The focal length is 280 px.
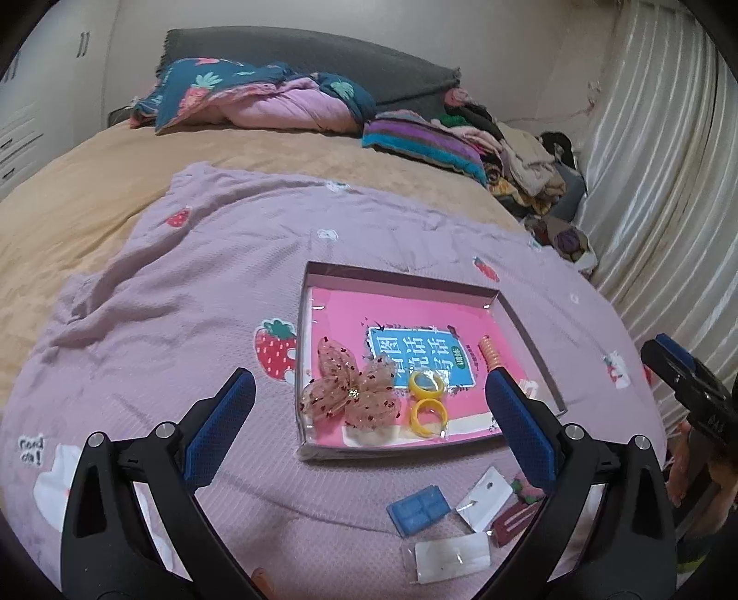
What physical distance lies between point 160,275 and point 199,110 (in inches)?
38.77

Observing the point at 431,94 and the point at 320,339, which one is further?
the point at 431,94

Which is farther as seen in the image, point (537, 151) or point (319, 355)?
point (537, 151)

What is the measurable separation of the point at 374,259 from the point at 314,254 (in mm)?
95

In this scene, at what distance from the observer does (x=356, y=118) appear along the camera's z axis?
110.2cm

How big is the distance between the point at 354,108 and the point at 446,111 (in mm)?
1019

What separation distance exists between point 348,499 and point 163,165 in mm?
838

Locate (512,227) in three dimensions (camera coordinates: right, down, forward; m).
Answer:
(0.470, -0.216, 0.829)

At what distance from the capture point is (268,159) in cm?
70.9

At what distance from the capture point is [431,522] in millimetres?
167

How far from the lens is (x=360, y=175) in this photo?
0.763 metres

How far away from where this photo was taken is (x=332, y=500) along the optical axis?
18.0cm

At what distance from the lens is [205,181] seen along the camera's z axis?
465 mm

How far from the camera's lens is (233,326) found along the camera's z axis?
0.274 m

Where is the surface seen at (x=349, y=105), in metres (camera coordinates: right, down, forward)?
(-0.082, -0.825, 1.050)

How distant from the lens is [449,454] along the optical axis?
234 millimetres

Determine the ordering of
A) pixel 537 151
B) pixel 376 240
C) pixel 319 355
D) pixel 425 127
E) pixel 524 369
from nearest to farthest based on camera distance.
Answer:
1. pixel 319 355
2. pixel 524 369
3. pixel 376 240
4. pixel 425 127
5. pixel 537 151

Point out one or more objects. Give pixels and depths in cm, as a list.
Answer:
- sheer red-dotted bow (350, 393): 23.3 cm
